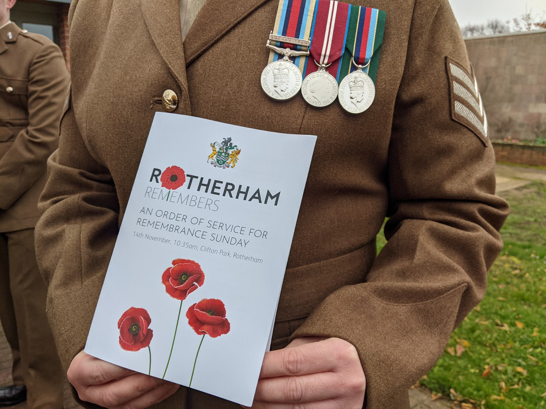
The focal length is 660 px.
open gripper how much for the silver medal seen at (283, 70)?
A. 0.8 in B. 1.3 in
B.
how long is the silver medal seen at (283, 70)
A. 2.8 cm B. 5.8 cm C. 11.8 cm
B.
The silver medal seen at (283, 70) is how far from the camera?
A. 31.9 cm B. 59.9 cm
B.
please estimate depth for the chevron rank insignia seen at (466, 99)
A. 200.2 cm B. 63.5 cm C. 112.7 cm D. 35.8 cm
B.
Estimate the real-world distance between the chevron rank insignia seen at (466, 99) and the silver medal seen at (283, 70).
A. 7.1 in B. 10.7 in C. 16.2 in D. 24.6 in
A.
